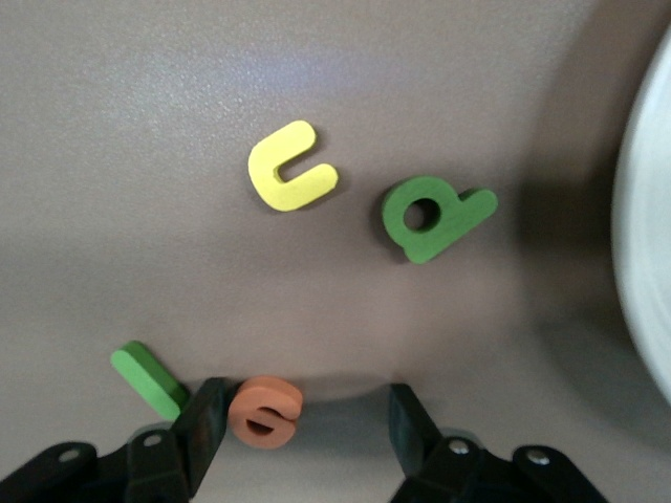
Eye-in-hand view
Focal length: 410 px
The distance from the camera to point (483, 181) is 5 inches.
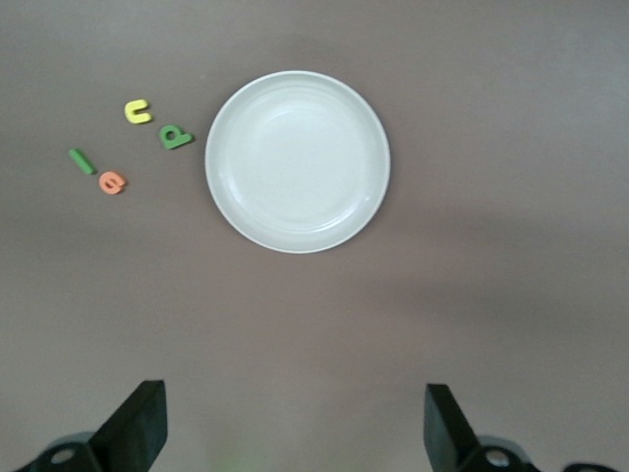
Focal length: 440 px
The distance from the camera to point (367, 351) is 22 inches.
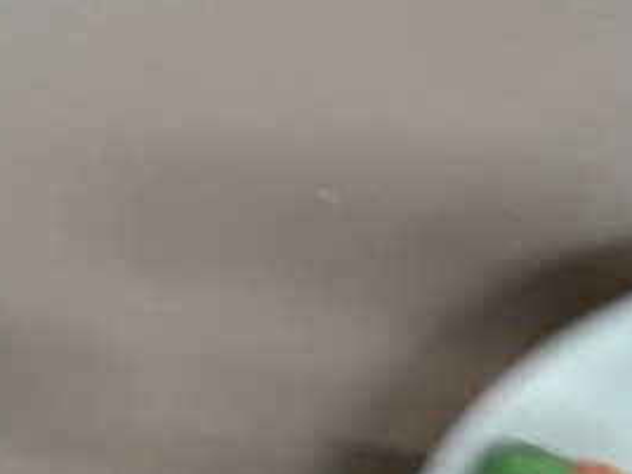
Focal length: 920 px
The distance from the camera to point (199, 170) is 9 inches.
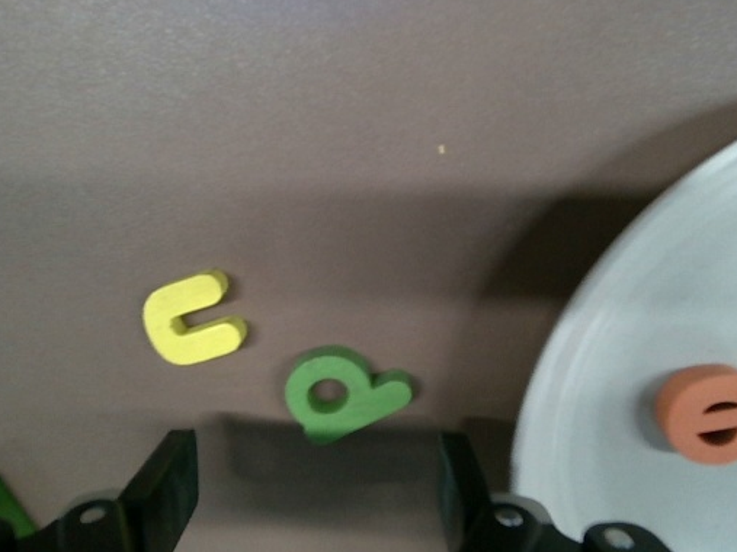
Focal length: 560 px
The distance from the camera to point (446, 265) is 6 inches.
